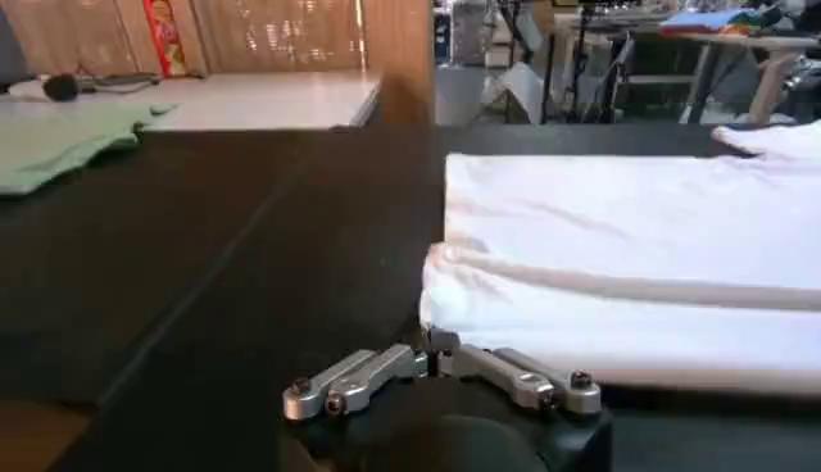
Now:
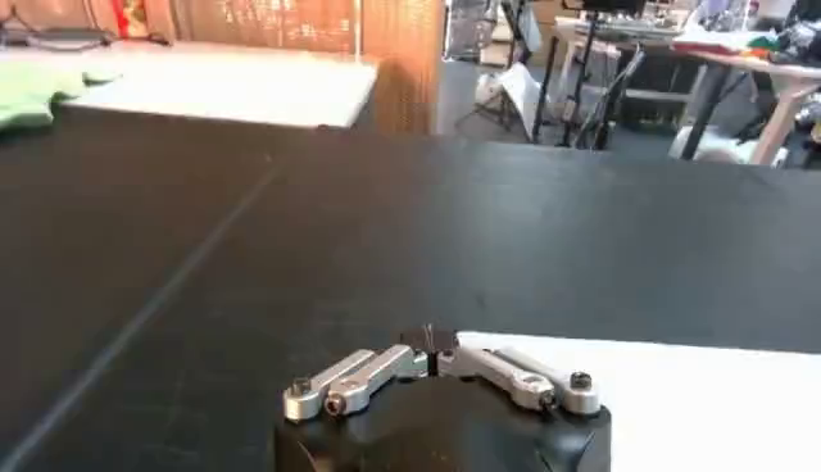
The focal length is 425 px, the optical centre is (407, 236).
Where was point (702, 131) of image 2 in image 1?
[701, 109]
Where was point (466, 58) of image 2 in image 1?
[471, 63]
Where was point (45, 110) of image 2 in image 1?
[132, 136]
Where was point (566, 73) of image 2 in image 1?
[568, 68]
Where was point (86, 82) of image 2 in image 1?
[153, 113]
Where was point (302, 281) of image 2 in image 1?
[330, 219]
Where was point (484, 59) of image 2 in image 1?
[488, 62]
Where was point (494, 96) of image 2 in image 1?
[499, 97]
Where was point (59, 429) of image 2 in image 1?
[204, 289]
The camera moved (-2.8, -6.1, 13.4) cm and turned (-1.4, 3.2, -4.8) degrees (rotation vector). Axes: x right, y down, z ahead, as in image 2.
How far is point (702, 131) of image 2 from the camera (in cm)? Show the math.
In image 1: (701, 109)
Lens distortion: small
Without the rotation = (701, 109) rotated by (1.4, -3.2, 4.8) degrees = (679, 126)
Shift in x = 679 − 702 = -23 px
Pixels from centre = 679 − 407 = 272 px
Depth = (focal length × move right − pixels from centre × move ahead) / shift = (425 × (-2.8) − 272 × 13.4) / (-23) = (-1190 − 3644.8) / (-23) = -4834.8 / (-23) = 210.2 cm
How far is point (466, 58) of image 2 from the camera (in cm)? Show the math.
In image 1: (471, 63)
Lens distortion: small
Without the rotation = (471, 63) rotated by (1.4, -3.2, 4.8) degrees = (462, 57)
Shift in x = 462 − 466 = -4 px, too small to triangulate
Estimated depth ≈ 597.1 cm
